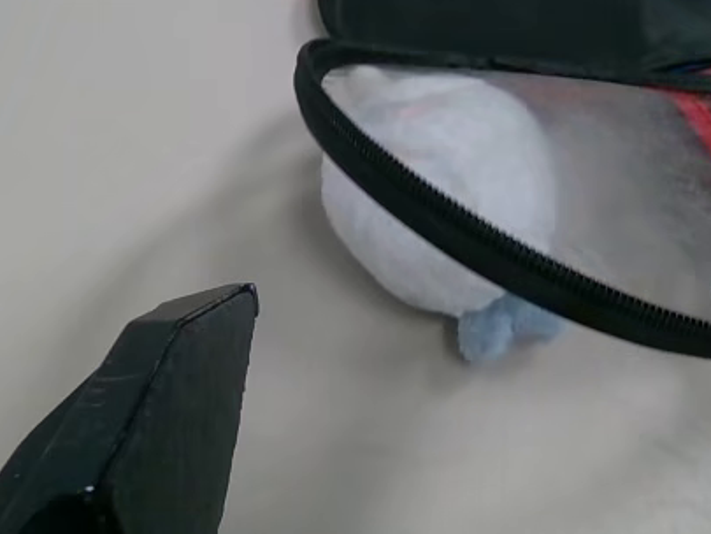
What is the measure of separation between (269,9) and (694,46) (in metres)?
0.194

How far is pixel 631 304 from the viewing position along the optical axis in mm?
116

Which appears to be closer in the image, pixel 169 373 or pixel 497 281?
pixel 169 373

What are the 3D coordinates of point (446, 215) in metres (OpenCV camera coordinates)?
(0.016, -0.009, 0.123)

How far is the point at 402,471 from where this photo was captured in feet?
0.613

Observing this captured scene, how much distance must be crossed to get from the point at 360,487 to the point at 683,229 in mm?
120

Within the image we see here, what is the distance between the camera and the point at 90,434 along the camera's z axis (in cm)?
6.6

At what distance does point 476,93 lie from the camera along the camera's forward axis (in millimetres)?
202

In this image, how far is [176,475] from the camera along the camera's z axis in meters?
0.075

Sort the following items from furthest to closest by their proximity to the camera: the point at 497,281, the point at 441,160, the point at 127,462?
the point at 441,160 → the point at 497,281 → the point at 127,462

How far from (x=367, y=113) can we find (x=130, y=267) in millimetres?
95

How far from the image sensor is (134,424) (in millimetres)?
66

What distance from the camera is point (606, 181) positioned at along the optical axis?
21.0 centimetres

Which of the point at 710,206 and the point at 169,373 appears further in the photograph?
the point at 710,206

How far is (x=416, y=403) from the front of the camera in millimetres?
197

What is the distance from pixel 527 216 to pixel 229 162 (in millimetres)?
119

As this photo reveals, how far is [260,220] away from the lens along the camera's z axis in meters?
0.239

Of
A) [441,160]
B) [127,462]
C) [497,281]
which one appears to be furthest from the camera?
[441,160]

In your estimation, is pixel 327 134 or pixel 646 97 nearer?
pixel 327 134

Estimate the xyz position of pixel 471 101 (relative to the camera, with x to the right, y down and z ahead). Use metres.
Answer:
(0.034, -0.049, 0.199)

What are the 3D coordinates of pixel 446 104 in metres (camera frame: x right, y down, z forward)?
(0.026, -0.047, 0.196)

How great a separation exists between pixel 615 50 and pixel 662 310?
215 millimetres

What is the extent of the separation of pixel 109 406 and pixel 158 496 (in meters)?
0.010
